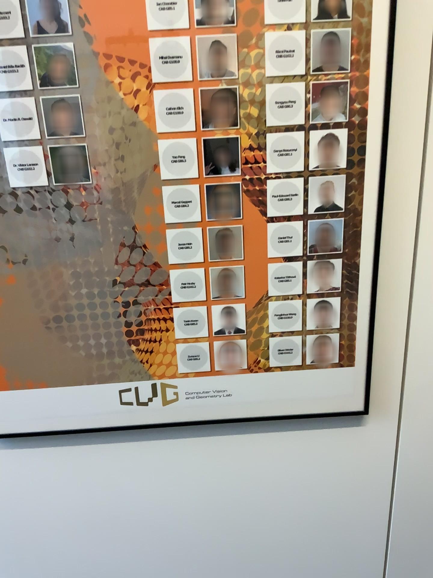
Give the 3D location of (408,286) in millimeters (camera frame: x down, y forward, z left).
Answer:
(9, 1090, -437)

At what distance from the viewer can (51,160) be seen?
0.95 meters

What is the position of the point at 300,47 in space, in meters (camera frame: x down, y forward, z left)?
(-0.44, 0.90, -0.16)

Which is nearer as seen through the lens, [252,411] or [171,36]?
[171,36]

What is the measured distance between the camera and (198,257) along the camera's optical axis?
1.02m

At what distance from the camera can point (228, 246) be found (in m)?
1.02

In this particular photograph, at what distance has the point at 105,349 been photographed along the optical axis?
1086 mm

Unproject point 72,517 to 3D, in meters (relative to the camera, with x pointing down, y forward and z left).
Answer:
(0.61, 1.26, 0.37)

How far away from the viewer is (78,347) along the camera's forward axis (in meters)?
1.08

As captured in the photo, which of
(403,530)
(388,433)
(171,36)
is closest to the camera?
(171,36)

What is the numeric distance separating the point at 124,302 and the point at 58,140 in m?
0.36

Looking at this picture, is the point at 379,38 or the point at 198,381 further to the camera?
the point at 198,381

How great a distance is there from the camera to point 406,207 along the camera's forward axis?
40.4 inches

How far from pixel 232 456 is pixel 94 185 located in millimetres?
740

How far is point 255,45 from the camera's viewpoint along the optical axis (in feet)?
2.93

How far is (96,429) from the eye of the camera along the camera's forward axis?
3.82 ft

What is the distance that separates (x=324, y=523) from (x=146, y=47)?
124 cm

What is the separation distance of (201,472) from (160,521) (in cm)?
19

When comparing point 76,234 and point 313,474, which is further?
point 313,474

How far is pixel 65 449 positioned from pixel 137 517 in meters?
0.28

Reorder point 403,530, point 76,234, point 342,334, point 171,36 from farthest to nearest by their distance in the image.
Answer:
point 403,530
point 342,334
point 76,234
point 171,36

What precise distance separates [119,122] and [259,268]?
1.34 ft

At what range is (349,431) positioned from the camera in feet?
3.96
